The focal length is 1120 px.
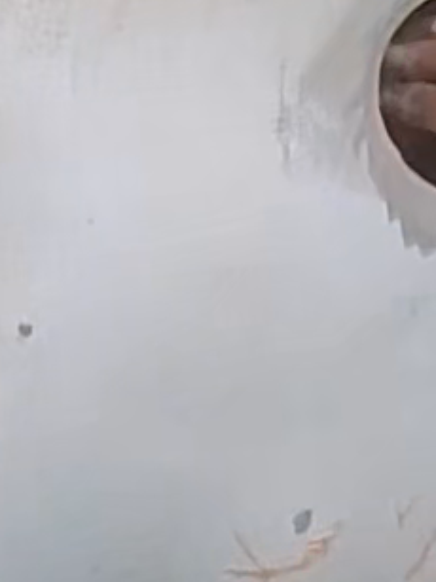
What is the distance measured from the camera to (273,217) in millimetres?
519

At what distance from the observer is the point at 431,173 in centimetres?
53.0

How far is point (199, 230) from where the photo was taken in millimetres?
523

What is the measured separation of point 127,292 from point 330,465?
123 mm

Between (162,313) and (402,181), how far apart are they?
0.416ft

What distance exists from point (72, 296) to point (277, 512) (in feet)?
0.449

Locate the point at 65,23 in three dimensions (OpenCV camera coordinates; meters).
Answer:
(-0.070, -0.122, 0.513)

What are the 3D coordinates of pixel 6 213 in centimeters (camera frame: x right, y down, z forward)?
(-9.6, -3.6, 52.4)

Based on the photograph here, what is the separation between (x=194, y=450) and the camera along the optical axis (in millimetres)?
536

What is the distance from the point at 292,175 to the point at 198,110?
53 mm

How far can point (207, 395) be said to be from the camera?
20.96 inches

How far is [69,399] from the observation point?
1.758ft

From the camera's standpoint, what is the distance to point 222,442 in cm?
53.3

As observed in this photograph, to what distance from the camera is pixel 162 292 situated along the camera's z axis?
52.7 centimetres

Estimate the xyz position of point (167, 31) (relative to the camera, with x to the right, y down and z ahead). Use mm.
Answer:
(-24, -119, 510)

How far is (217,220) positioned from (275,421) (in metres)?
0.096

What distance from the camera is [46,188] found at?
522 millimetres

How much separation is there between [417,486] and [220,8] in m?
0.239
